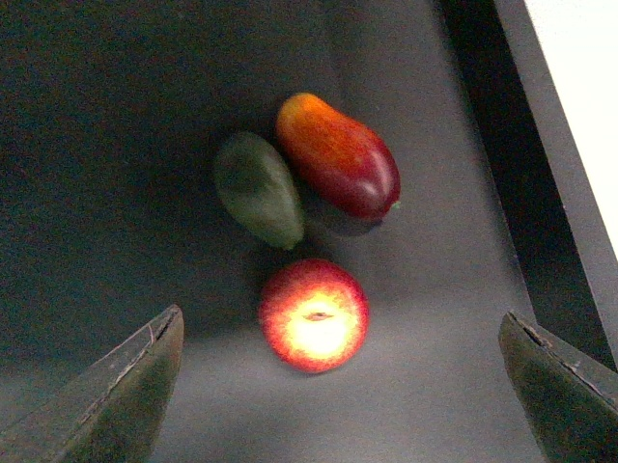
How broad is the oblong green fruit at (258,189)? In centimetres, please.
About 6 centimetres across.
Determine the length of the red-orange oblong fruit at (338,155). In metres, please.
Maybe 0.13 metres.
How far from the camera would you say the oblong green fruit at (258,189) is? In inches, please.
Roughly 12 inches from the viewpoint.
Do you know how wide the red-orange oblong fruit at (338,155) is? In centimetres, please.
About 7 centimetres.
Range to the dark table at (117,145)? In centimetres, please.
34 centimetres or so.
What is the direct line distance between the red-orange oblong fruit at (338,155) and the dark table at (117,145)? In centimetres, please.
The distance is about 20 centimetres.
